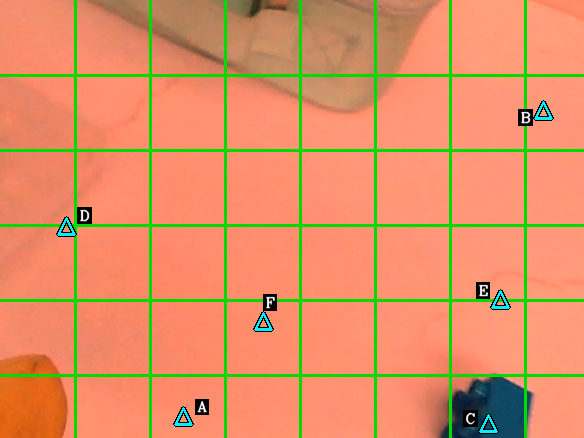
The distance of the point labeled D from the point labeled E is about 0.218 m.
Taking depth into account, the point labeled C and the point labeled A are 0.121 m apart.
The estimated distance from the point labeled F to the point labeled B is 0.267 m.
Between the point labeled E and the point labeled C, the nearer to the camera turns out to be the point labeled C.
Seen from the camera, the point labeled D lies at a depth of 0.270 m.
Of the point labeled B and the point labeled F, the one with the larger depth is the point labeled B.
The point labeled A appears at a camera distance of 0.241 m.
